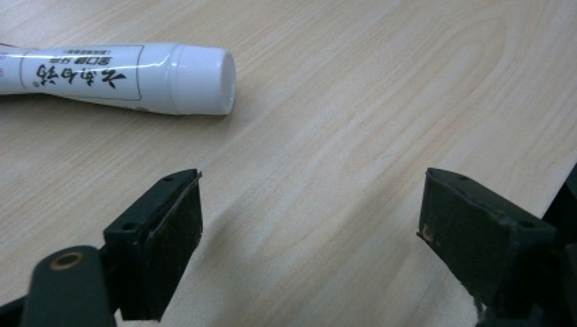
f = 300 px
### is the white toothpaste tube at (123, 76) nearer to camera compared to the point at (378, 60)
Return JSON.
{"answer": true}

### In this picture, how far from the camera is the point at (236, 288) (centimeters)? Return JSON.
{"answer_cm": 10.3}

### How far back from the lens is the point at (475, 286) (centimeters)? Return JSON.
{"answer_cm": 7.0}

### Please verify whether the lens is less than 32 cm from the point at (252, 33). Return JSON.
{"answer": true}

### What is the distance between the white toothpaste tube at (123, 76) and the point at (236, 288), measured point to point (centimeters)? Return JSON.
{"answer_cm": 8.9}

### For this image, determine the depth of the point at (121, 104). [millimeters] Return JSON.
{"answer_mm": 119}

